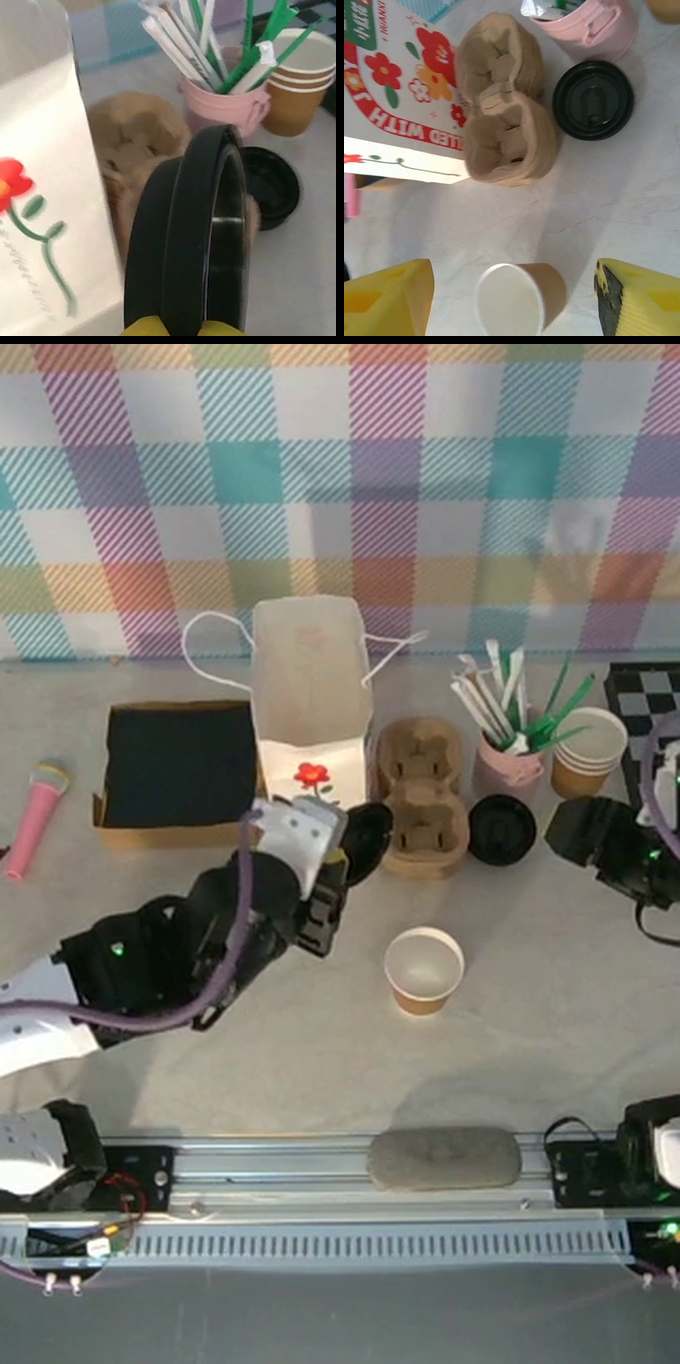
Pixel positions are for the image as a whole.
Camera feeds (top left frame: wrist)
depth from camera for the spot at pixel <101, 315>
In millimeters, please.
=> 392 millimeters
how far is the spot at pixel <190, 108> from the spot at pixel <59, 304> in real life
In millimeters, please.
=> 248 millimeters
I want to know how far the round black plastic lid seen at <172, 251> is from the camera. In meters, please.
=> 0.090 meters
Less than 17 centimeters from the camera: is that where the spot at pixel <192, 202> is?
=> yes
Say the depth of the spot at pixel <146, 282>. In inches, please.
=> 4.0 inches
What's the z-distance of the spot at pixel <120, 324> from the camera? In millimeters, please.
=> 386 millimeters
